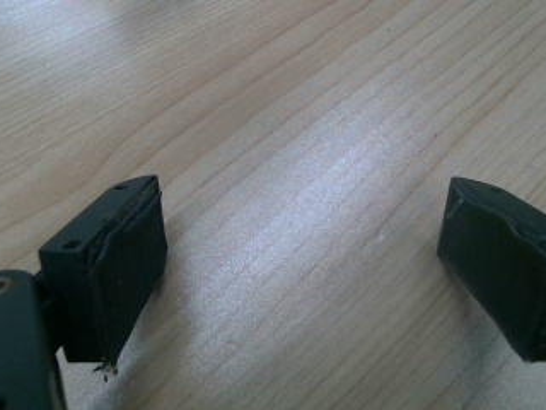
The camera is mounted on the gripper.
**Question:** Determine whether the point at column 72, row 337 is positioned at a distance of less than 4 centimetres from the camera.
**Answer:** nope

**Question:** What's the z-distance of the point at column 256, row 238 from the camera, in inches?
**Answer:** about 4.2 inches

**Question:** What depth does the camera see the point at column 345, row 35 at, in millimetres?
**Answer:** about 141 millimetres

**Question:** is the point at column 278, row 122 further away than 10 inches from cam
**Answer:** nope

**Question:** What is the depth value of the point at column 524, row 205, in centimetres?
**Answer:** about 7.6 centimetres

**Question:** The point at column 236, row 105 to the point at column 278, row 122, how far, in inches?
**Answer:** about 0.6 inches

